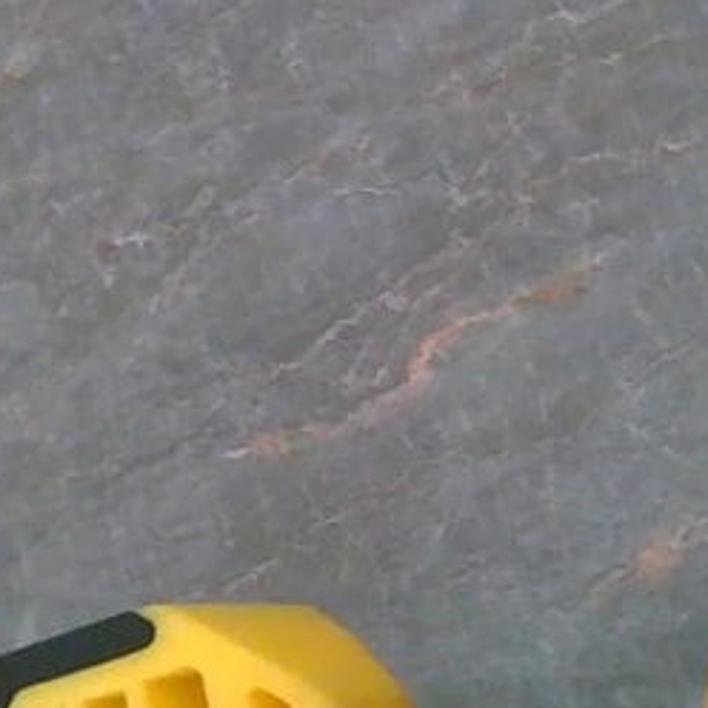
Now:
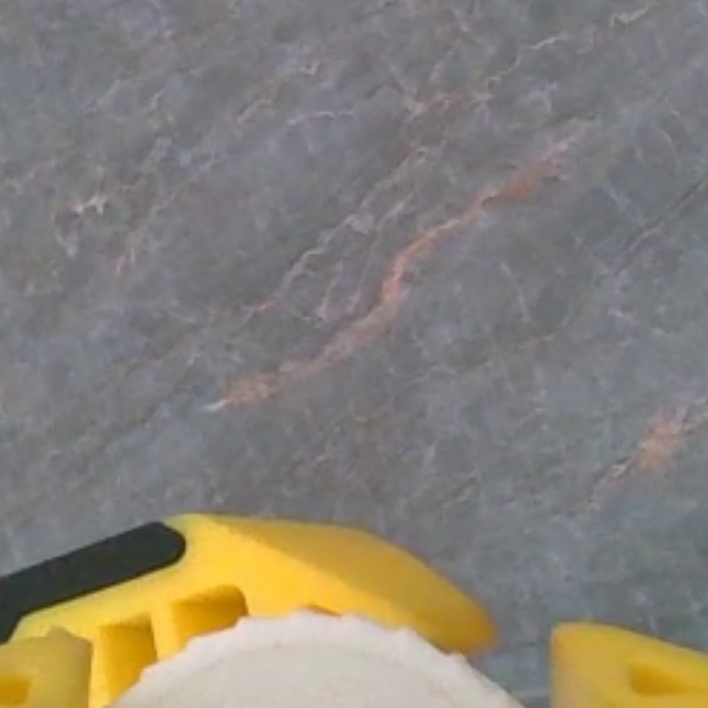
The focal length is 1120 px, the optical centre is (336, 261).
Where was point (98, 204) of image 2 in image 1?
[138, 240]
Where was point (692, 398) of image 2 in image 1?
[693, 518]
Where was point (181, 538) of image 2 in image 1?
moved
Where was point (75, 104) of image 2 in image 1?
[126, 138]
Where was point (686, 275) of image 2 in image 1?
[701, 402]
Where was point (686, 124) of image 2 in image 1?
out of view
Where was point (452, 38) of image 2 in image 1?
[502, 137]
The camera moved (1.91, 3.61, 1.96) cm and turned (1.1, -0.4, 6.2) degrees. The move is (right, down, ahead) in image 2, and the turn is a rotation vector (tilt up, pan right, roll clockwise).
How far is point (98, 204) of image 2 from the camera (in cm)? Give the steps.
In image 1: (138, 240)
Lens distortion: small
With the camera's turn undone = (138, 240) rotated by (-1.1, 0.4, -6.2) degrees = (146, 283)
Parallax in y = 283 - 204 = 79 px
Pixels from centre = 283 - 261 = 22 px
Depth = (focal length · move down - pixels from centre · move ahead) / parallax = (1120 · 3.61 - 22 · 1.96) / 79 = (4043.2 - 43.12) / 79 = 4000.08 / 79 = 50.6 cm
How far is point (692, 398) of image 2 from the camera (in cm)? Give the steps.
In image 1: (693, 518)
Lens distortion: small
With the camera's turn undone = (693, 518) rotated by (-1.1, 0.4, -6.2) degrees = (730, 500)
Parallax in y = 500 - 398 = 102 px
Pixels from centre = 500 - 261 = 239 px
Depth = (focal length · move down - pixels from centre · move ahead) / parallax = (1120 · 3.61 - 239 · 1.96) / 102 = (4043.2 - 468.44) / 102 = 3574.76 / 102 = 35.0 cm
